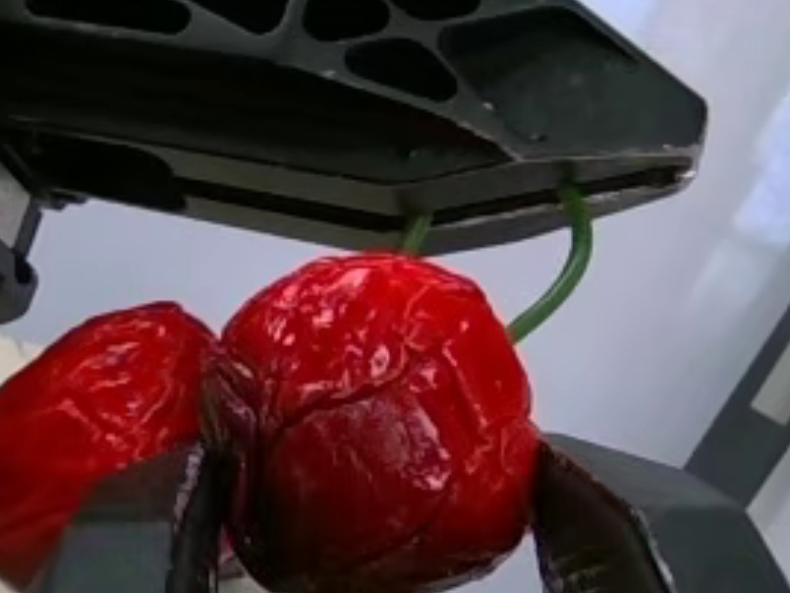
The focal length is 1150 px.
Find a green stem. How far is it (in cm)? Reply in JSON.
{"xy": [579, 205], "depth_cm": 10.8}
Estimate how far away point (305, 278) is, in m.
0.101
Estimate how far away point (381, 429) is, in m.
0.092
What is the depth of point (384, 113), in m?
0.104
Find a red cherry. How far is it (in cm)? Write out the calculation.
Position in the image: (369, 387)
Opposite edges: (234, 454), (527, 401)
Apparent span = √((527 - 234)² + (454 - 401)²) = 298 px
Actual span ≈ 2.5 cm
Distance from the camera = focal length · actual span / apparent span = 1150 · 2.5 / 298 = 9.6 cm
